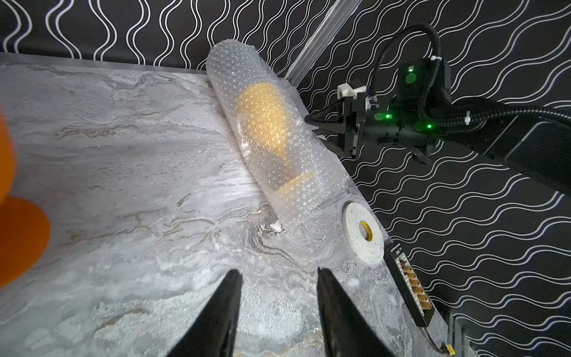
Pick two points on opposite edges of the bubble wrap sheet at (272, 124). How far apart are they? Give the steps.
True size ≈ 12.6 cm
Edge pixels: (239, 146), (297, 110)
Apparent size = √((297 - 239)² + (146 - 110)²) = 68 px
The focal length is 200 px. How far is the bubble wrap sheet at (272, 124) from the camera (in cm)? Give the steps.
Depth = focal length · true size / apparent size = 200 · 12.6 / 68 = 37.1 cm
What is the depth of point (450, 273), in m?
0.483
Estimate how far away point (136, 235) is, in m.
0.213
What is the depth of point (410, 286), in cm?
43.0
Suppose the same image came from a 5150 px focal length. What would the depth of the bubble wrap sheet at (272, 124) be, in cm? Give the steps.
Depth = focal length · true size / apparent size = 5150 · 12.6 / 68 = 954.3 cm
